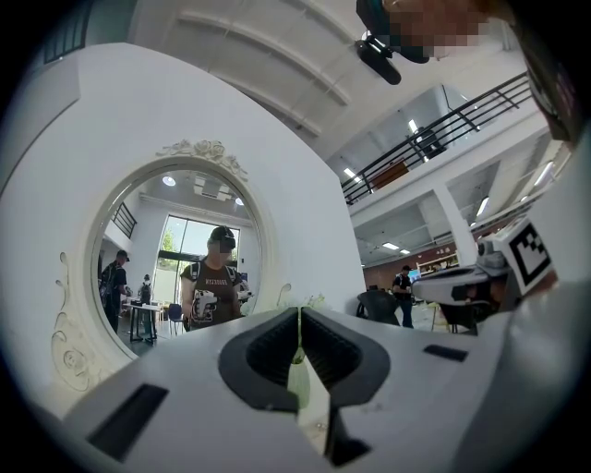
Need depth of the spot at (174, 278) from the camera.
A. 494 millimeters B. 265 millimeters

B.

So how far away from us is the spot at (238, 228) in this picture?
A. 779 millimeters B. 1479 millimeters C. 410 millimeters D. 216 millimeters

C.

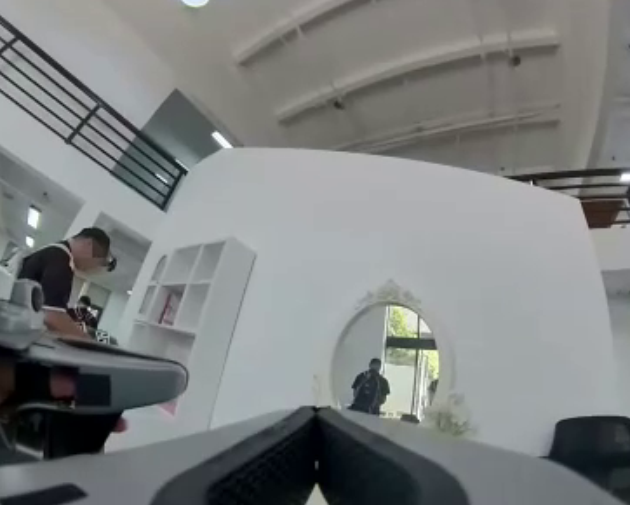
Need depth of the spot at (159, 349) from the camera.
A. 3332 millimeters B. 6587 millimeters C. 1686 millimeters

C.

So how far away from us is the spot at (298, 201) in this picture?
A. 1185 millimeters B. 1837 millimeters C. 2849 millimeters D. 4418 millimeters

B.

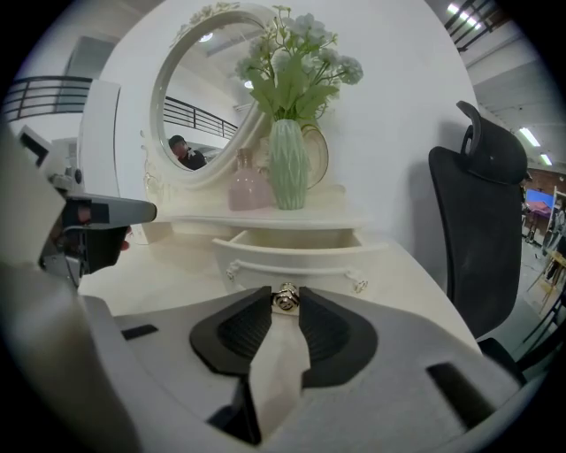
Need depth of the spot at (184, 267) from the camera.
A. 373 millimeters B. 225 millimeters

B.

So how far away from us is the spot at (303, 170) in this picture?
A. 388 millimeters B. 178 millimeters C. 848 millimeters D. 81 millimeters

B.

